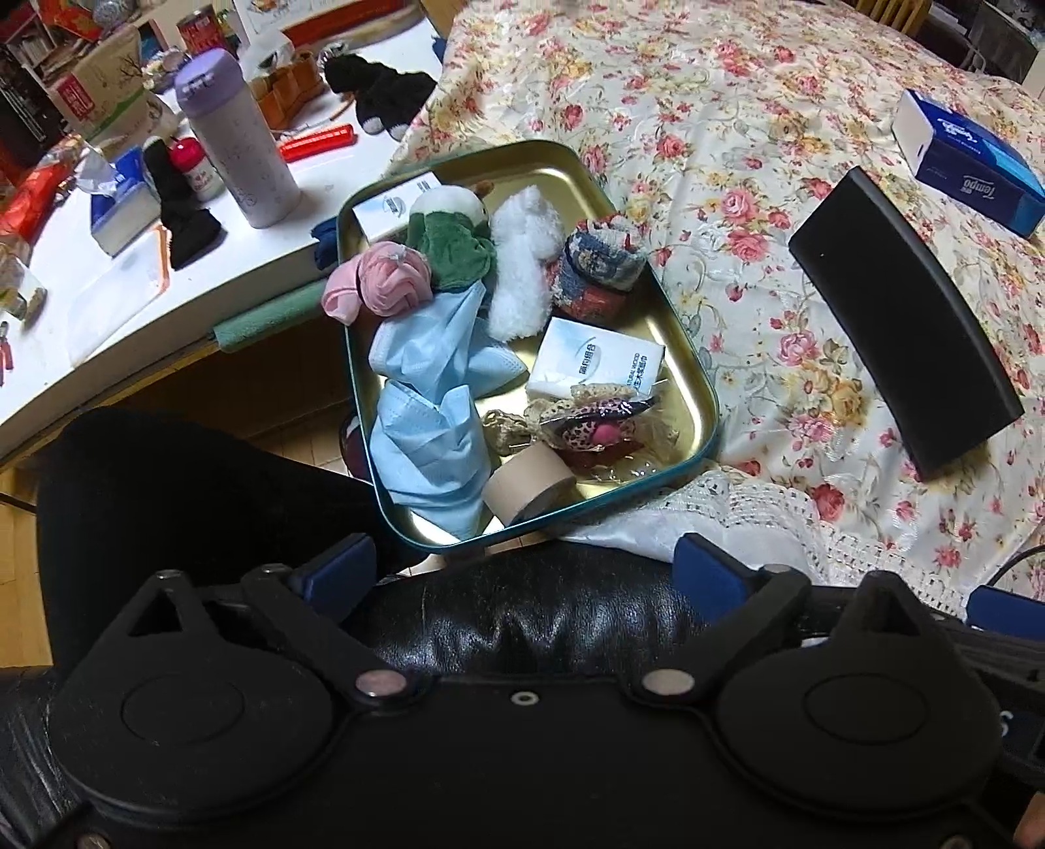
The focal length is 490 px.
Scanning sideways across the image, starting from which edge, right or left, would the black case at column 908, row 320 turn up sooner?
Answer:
Right.
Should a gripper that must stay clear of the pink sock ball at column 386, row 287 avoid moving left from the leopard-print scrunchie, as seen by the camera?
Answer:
Yes.
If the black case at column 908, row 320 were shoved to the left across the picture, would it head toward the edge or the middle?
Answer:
The middle.
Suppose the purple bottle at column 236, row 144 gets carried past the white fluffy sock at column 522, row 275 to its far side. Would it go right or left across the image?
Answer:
Right.
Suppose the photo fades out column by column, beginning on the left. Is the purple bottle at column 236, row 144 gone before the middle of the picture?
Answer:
Yes.
